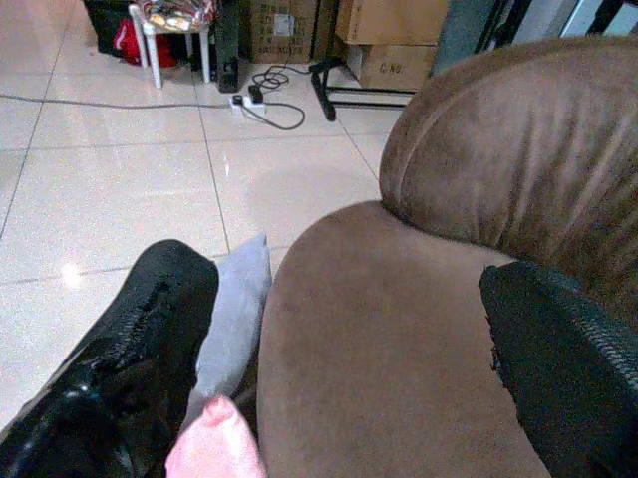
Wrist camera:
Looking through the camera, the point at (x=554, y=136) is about 58.3 cm away.
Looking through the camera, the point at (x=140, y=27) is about 157.6 cm away.
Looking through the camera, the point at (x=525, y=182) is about 61.5 cm away.
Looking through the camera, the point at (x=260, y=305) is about 59.5 cm away.
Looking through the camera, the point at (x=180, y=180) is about 125.4 cm away.
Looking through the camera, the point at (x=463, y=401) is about 46.2 cm away.
